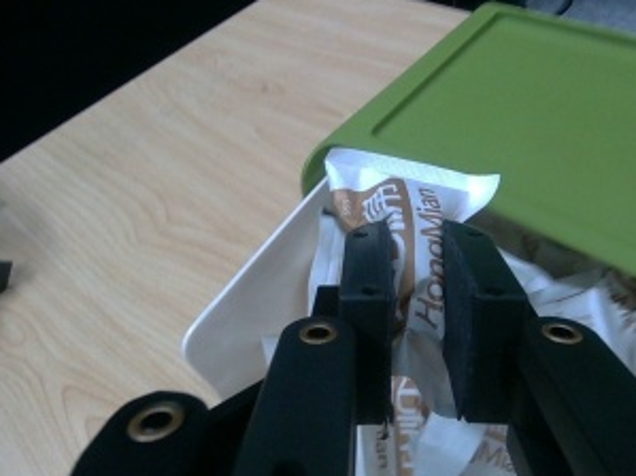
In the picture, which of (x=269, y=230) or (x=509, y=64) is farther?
(x=269, y=230)

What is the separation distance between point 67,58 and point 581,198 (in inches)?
26.70

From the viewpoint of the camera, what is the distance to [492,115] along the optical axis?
17.5cm

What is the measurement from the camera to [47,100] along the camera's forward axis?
635 mm

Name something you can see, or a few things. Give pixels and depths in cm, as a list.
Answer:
- green lid [598, 137]: 15.7 cm

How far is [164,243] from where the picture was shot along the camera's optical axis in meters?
0.344

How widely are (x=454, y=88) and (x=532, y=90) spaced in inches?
1.25

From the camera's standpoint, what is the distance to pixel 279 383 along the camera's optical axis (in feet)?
0.203

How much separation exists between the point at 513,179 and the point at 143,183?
315 mm

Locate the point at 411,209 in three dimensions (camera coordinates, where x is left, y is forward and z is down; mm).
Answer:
(-23, 111, -7)

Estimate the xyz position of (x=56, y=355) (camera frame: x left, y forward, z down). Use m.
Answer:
(0.160, 0.301, 0.073)

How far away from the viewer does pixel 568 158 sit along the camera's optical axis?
0.153 metres

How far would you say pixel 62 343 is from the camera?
0.306 meters

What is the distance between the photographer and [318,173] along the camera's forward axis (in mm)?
181

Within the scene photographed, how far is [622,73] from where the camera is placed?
0.580ft

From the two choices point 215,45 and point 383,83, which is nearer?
point 383,83

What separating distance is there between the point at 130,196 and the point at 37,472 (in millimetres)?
201

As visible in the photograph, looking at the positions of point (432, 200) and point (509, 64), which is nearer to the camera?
point (432, 200)
